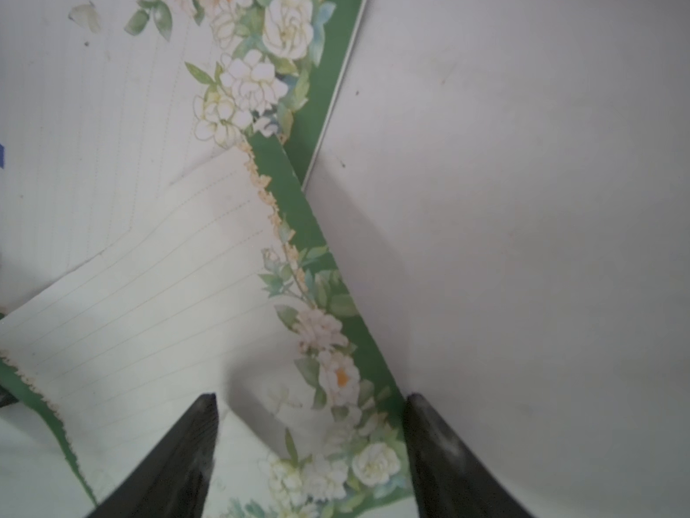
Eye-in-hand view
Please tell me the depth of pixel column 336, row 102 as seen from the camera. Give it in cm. I'd estimate 8.6 centimetres.
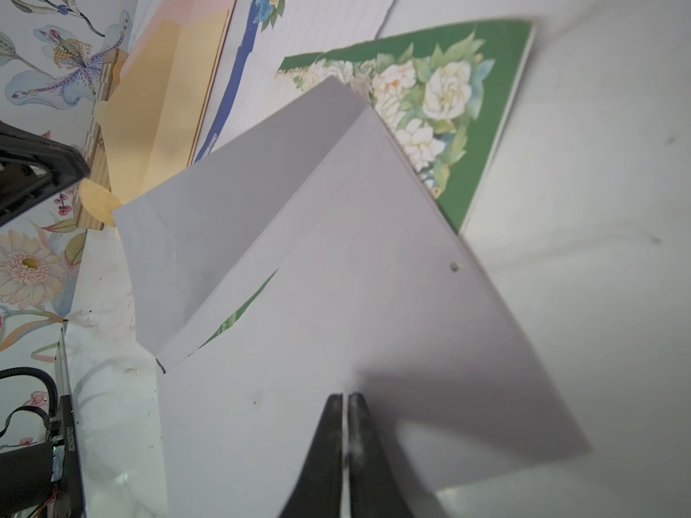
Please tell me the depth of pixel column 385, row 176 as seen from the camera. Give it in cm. I'd estimate 10.1 centimetres.
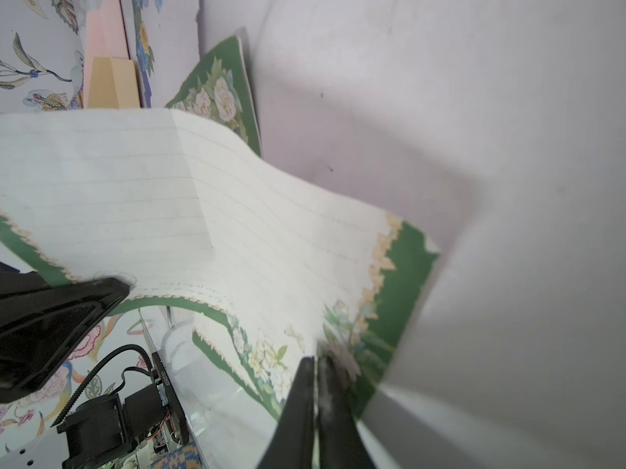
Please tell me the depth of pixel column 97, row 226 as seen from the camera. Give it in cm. I'd estimate 11.3 centimetres.
